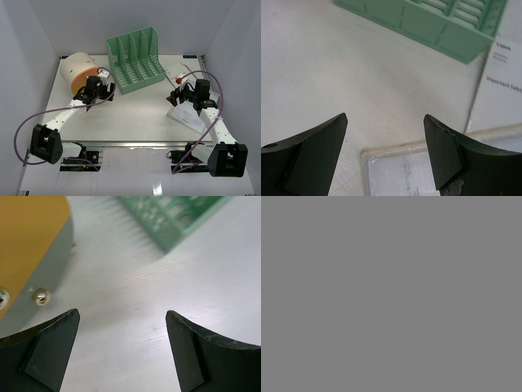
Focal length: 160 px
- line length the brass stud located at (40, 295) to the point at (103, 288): 9.8 cm.
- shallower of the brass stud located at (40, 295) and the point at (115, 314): The brass stud located at (40, 295).
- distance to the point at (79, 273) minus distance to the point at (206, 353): 20.5 cm.
